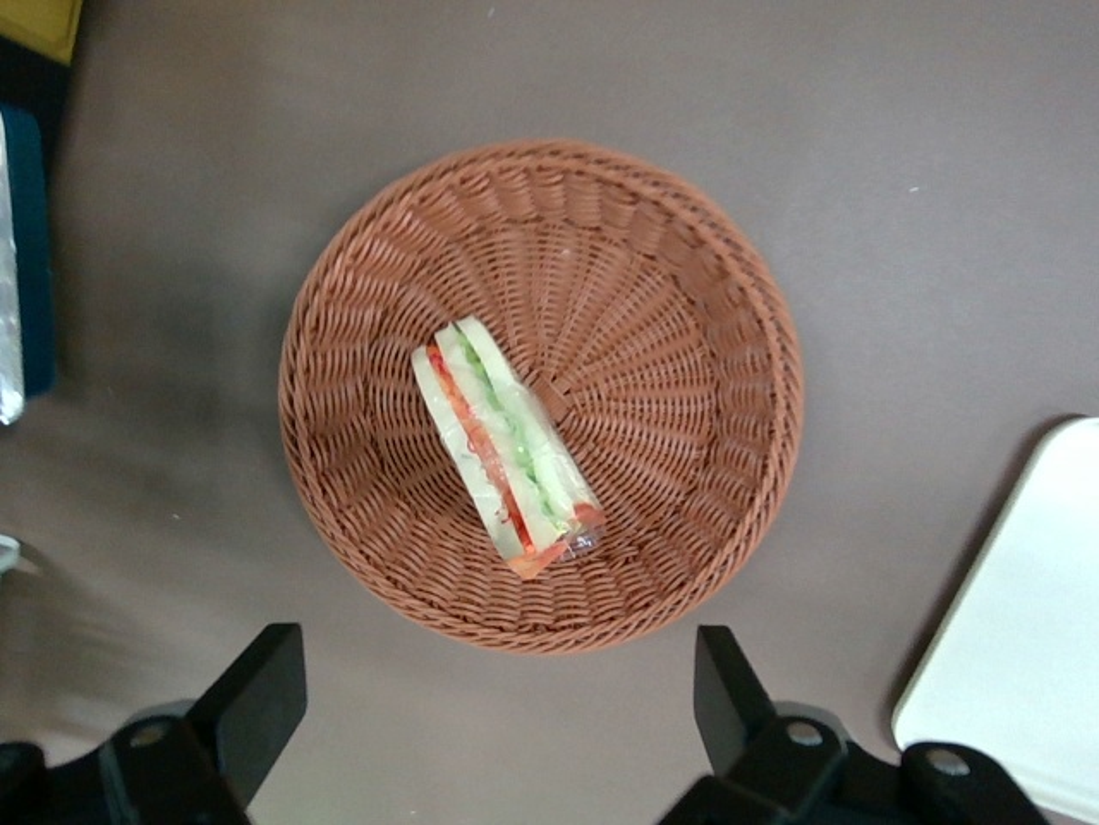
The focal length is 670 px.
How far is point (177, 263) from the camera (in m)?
0.41
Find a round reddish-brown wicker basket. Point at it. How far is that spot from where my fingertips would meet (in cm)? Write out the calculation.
Where the fingertips would meet: pixel (504, 635), depth ≈ 16.3 cm
Round reddish-brown wicker basket: pixel (687, 310), depth ≈ 39.9 cm
Forward = object depth − fingertip depth = 39.9 − 16.3 = 23.6 cm
Right of the fingertips ≈ 9.2 cm
Down from the fingertips ≈ -11.9 cm
Total distance = √(forward² + right² + down²) = √(23.6² + 9.2² + (-11.9)²) = 28.0 cm
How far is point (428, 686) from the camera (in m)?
0.47
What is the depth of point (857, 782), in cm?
9.9
